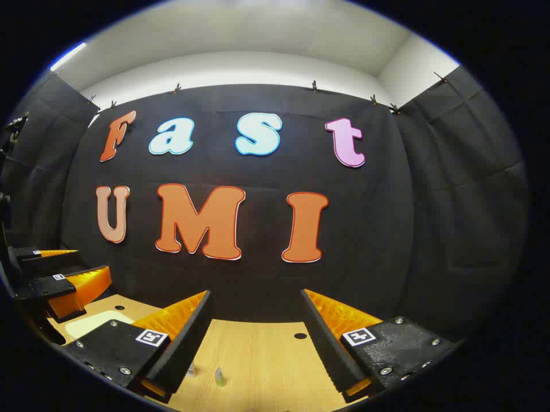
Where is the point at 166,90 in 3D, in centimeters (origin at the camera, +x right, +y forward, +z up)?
(-51.0, 66.6, 69.8)

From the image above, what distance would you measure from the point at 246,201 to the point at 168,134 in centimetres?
46.0

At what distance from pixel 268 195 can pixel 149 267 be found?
0.56m

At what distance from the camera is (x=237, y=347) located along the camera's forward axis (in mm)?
465

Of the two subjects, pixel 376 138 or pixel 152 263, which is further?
pixel 376 138

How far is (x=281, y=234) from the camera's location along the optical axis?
25.00 inches

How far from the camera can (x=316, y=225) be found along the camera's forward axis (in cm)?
65.1

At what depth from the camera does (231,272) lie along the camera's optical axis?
1.993 feet

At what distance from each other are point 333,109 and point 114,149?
1.03 meters

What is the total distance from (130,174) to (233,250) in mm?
562

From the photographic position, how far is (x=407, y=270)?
685mm

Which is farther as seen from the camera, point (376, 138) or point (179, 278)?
point (376, 138)

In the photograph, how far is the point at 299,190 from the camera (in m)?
0.66

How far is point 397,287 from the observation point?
2.205ft

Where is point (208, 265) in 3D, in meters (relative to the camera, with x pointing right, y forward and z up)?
(-0.231, 0.601, -0.234)

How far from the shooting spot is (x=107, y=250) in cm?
56.2

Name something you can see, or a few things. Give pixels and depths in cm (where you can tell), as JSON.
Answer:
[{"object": "table", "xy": [258, 355], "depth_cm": 43.5}, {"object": "suitcase", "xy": [95, 323]}, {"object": "small pale bottle", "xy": [220, 376]}]
